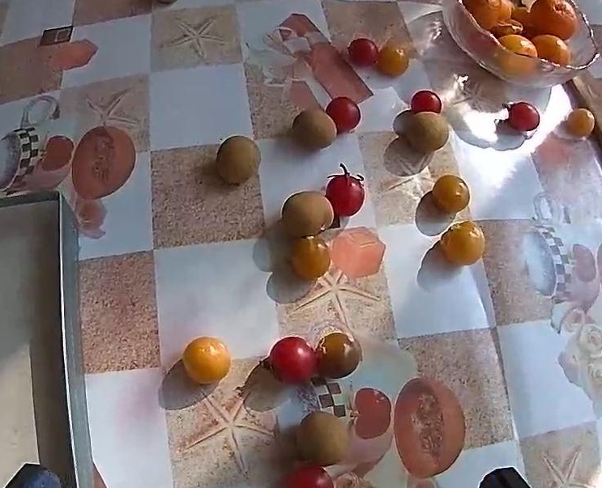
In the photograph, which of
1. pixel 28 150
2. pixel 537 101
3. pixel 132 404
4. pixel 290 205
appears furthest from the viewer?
pixel 537 101

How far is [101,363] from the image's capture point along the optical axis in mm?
246

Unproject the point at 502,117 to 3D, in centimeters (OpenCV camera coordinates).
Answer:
(14.4, -9.5, 33.3)

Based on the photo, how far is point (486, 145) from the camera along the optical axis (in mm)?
321

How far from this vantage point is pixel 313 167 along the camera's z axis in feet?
0.984

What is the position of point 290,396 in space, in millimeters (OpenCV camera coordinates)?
(-5, 78, 248)

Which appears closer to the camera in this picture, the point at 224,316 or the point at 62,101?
the point at 224,316

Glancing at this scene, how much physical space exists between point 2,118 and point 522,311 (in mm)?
364

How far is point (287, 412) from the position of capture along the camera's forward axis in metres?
0.245

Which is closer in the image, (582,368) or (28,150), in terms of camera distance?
(582,368)

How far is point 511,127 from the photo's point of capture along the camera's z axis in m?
0.331

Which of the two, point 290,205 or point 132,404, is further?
point 290,205

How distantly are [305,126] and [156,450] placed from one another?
0.198 metres

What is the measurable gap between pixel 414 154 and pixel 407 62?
2.76 inches

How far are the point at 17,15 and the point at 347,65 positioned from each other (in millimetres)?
273

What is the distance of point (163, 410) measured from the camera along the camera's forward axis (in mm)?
239

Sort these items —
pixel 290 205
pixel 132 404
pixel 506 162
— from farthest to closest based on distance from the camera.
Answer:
pixel 506 162 → pixel 290 205 → pixel 132 404

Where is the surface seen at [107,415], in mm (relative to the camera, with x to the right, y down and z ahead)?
(-101, 87, 235)

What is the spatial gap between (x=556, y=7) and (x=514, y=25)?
40 millimetres

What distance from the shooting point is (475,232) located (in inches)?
10.69

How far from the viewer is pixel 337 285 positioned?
0.897 feet

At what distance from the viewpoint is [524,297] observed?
28.2cm
